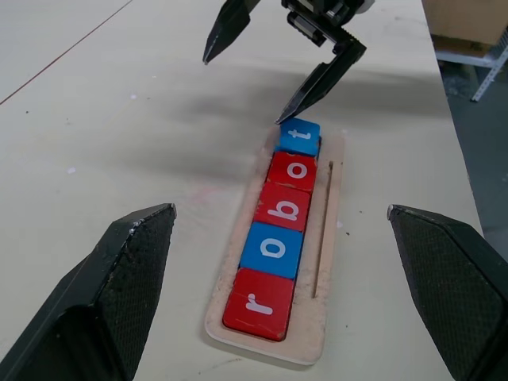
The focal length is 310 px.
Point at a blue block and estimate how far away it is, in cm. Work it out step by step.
Pixel: (272, 249)
Endpoints: (245, 243), (299, 256)
Apparent size = √((299 − 245)² + (256 − 243)²) = 56 px
Real size ≈ 2.9 cm
Depth = focal length × real size / apparent size = 310 × 2.9 / 56 = 16.1 cm
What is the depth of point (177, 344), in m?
0.136
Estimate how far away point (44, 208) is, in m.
0.174
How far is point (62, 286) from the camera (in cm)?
6.1
